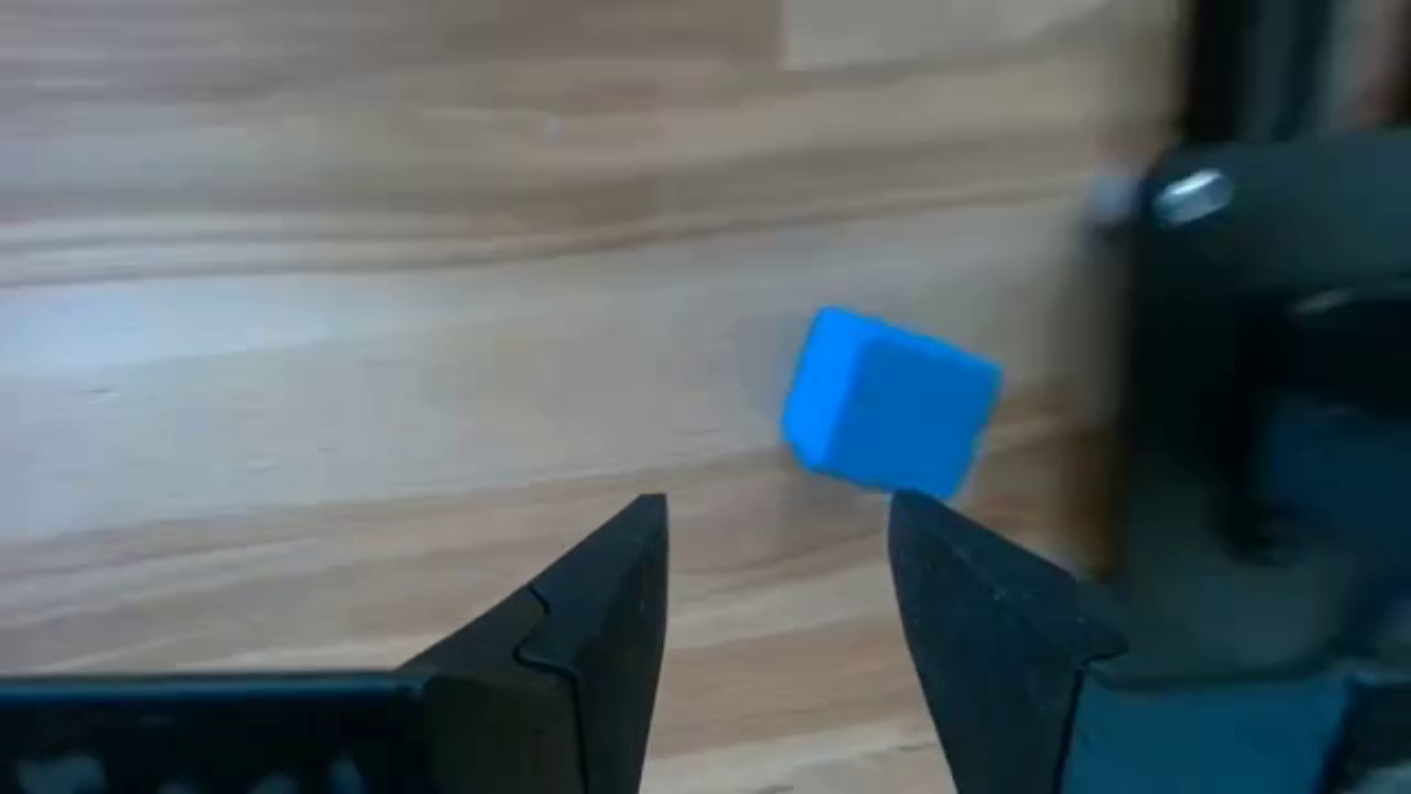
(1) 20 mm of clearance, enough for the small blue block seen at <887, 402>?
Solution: nope
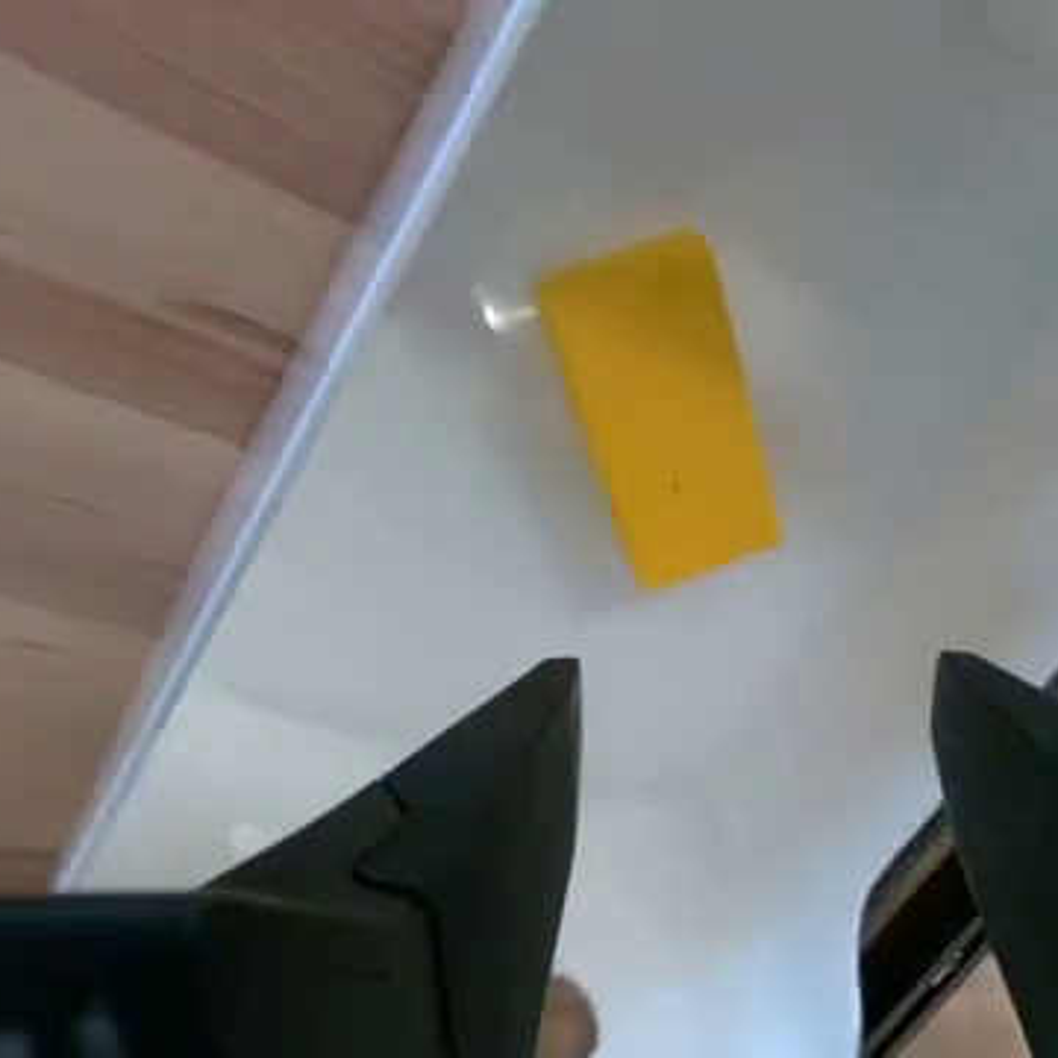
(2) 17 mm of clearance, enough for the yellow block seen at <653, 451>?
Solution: nope
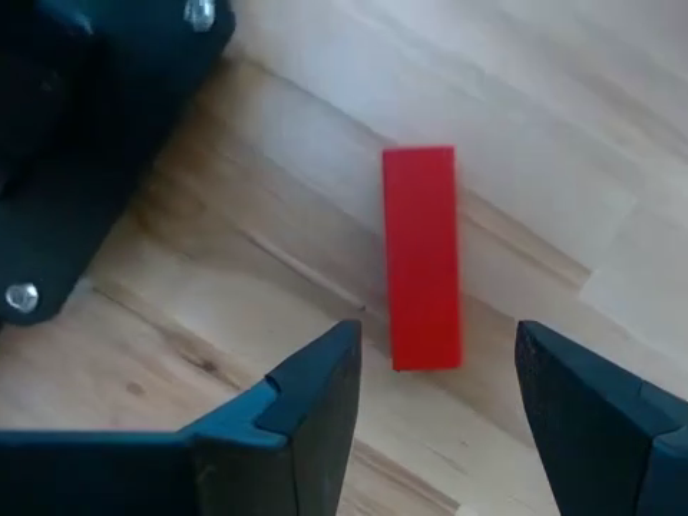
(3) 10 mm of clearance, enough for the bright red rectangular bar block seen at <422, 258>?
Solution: nope
